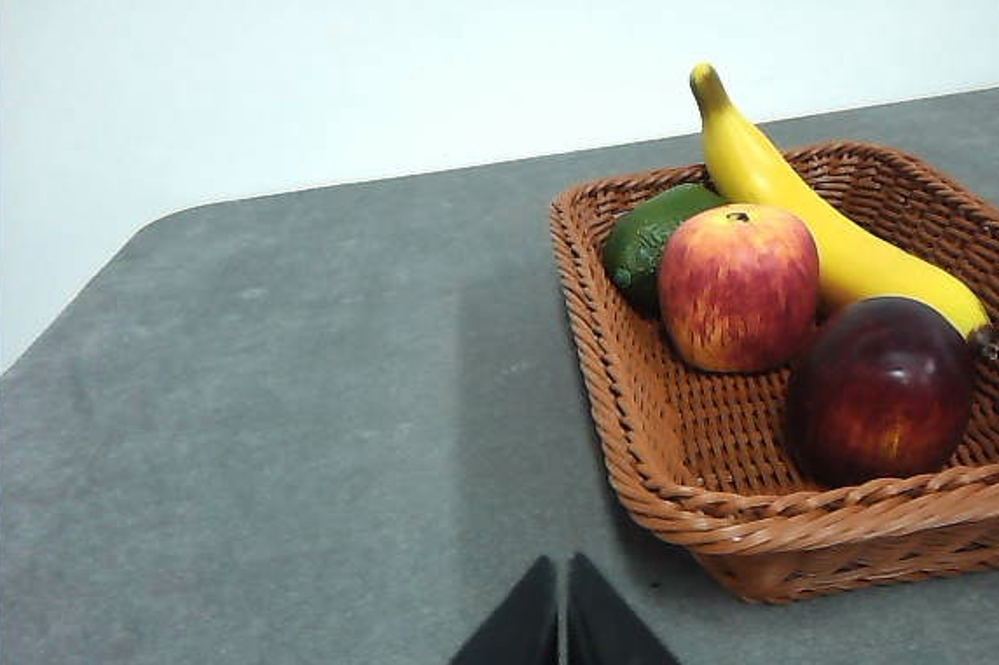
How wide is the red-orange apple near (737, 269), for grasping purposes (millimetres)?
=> 66 millimetres
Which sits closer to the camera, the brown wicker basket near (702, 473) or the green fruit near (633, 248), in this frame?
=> the brown wicker basket
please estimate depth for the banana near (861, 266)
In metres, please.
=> 0.350 metres
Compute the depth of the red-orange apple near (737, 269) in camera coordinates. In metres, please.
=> 0.320 metres
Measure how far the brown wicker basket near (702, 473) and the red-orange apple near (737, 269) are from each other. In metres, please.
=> 0.084 metres
